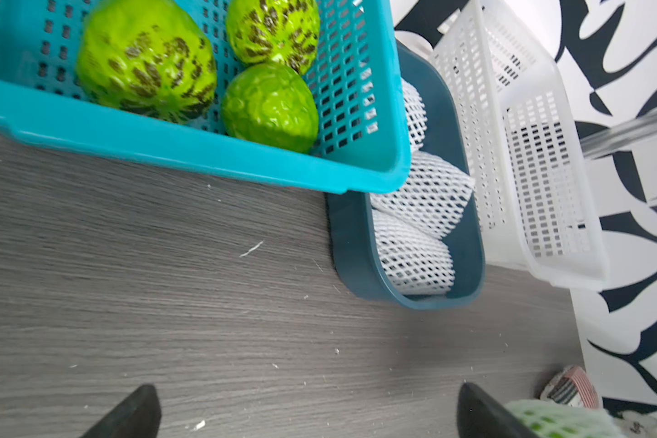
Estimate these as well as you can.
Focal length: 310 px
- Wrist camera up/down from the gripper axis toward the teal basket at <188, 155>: up
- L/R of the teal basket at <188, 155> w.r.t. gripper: left
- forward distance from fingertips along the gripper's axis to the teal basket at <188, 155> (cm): 6.0
